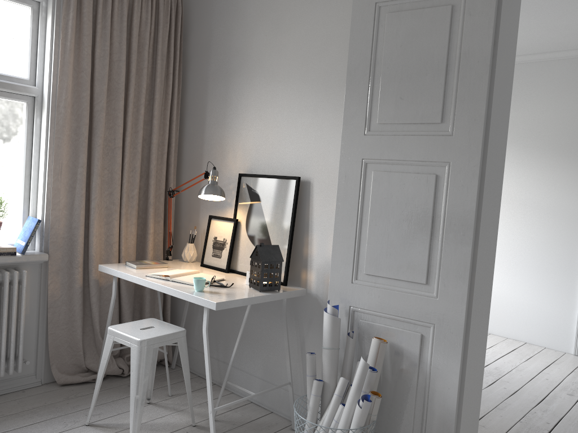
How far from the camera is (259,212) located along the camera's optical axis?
2.97 m

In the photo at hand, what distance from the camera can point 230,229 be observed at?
10.1 ft

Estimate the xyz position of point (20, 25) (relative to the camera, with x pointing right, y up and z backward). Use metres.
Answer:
(-1.58, 1.11, -2.93)

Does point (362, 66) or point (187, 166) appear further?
point (187, 166)

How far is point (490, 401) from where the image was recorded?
11.0 feet

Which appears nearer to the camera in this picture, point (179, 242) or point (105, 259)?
point (105, 259)

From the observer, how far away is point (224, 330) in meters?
3.26

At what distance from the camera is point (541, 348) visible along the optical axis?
15.5 ft

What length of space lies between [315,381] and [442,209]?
98 centimetres

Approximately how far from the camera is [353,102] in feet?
7.97

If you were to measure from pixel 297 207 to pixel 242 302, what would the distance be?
27.5 inches

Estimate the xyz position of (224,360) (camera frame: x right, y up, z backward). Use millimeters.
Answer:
(-420, -950, -3256)

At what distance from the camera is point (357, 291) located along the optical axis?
2.42 m

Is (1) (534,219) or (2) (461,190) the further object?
(1) (534,219)

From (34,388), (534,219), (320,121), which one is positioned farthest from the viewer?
(534,219)

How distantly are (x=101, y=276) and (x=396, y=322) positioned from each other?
191 cm

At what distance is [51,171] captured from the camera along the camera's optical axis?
301 cm

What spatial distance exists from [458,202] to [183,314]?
206 centimetres

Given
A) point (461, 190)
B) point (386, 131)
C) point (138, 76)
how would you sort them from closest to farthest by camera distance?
point (461, 190) < point (386, 131) < point (138, 76)

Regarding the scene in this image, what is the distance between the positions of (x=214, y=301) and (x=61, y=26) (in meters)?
1.94

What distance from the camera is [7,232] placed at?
118 inches

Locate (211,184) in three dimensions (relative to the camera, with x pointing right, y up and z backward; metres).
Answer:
(-0.46, 0.18, -3.00)

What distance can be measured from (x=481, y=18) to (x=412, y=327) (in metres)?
1.37
